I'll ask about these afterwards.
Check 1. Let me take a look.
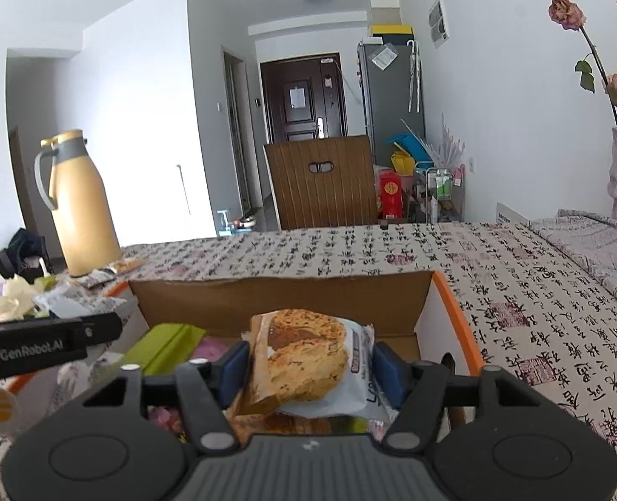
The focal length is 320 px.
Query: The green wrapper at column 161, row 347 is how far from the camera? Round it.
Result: 0.2 meters
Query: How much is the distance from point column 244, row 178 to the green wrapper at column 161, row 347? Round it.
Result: 3.6 meters
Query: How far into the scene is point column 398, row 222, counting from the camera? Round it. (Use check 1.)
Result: 1.8 meters
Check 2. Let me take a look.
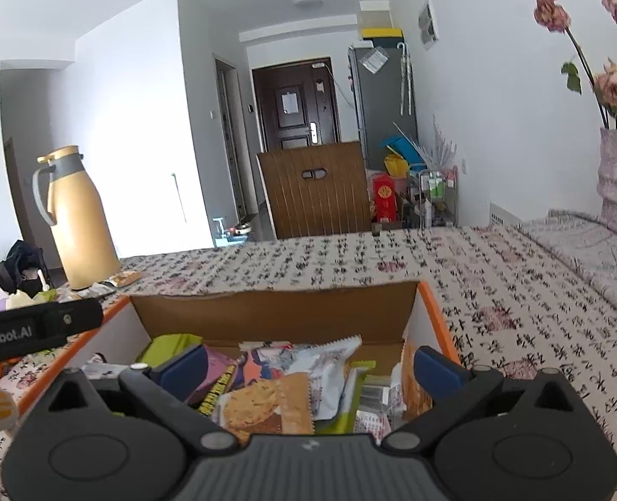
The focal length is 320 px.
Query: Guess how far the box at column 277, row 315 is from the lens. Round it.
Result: 0.3 meters
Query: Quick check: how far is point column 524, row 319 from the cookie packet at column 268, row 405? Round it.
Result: 0.3 meters
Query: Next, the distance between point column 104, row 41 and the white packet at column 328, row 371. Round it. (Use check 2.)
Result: 3.6 meters
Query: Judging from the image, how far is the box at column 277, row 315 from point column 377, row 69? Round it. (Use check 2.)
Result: 2.9 meters
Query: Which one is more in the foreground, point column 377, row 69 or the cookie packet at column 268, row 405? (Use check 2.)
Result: the cookie packet at column 268, row 405
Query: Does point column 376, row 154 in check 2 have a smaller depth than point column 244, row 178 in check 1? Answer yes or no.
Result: yes
